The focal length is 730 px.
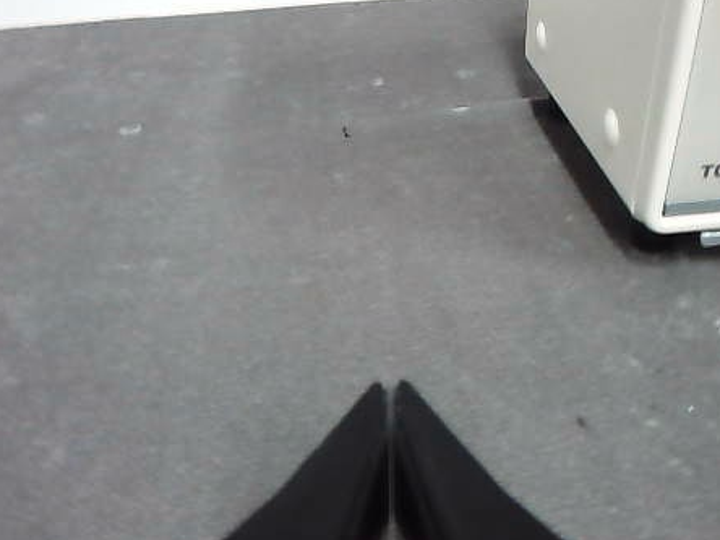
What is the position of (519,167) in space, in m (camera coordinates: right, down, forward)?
(0.093, -0.059, 0.420)

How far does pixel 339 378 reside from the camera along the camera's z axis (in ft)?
0.968

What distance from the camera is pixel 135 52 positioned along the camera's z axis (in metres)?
0.614

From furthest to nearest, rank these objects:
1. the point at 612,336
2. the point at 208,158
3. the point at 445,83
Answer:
1. the point at 445,83
2. the point at 208,158
3. the point at 612,336

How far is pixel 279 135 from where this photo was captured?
47.3 cm

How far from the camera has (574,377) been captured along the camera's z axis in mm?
287

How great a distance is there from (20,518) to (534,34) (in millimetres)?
370

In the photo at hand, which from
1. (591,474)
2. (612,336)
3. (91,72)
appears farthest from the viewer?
(91,72)

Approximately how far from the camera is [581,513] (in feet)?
0.788

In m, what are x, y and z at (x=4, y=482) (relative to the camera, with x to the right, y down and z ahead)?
(-0.123, 0.073, 0.268)

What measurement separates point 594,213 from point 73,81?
40.8 cm

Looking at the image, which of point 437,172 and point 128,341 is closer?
point 128,341

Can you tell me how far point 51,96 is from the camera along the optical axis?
0.548 metres

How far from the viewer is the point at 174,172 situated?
0.441 metres

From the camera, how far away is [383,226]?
38.1 centimetres

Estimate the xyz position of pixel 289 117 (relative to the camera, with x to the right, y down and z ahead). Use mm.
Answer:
(-48, -103, 493)

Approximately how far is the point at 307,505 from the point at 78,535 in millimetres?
192

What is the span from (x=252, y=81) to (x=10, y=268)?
243mm

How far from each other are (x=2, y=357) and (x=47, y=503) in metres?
0.086

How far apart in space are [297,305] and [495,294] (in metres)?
0.089

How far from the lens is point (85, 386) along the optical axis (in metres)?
0.302

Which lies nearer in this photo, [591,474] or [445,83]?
[591,474]

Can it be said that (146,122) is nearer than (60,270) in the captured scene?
No
